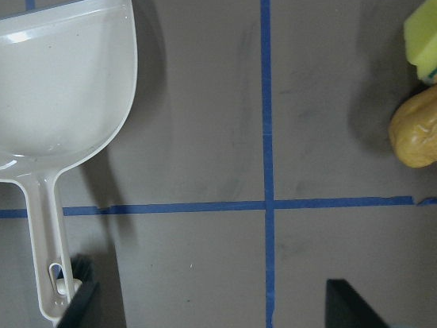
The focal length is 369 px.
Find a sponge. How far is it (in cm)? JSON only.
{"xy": [426, 41], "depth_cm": 33.2}
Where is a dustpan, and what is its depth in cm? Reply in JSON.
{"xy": [31, 93], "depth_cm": 39.6}
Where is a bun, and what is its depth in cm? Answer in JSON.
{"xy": [414, 128], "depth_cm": 34.3}
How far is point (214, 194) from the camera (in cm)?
40.4
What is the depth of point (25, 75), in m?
0.393
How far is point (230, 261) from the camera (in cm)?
41.3
